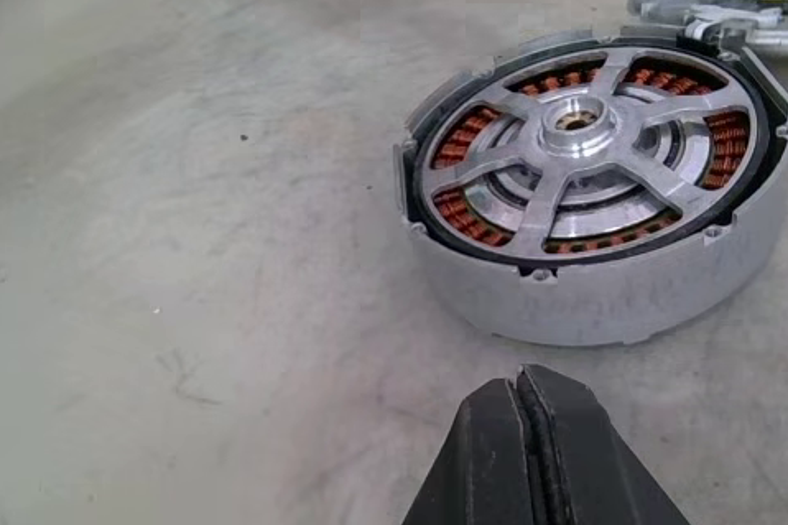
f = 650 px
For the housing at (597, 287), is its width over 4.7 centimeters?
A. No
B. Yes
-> B.
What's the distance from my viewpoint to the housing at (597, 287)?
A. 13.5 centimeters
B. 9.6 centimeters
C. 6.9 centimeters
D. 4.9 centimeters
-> A.
